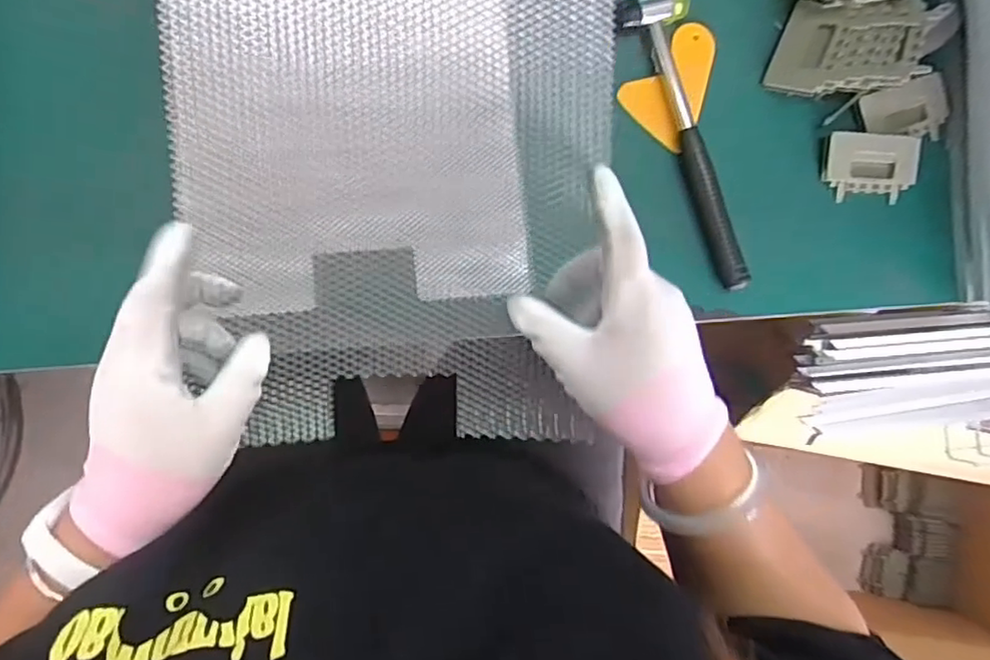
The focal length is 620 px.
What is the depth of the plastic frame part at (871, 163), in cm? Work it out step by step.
Edge pixels: (822, 167), (919, 166)
True size ≈ 8.3 cm
Size in the image = √((919 - 822)² + (167 - 166)²) = 97 px
Distance = focal length · true size / size in the image = 620 · 8.3 / 97 = 53.1 cm
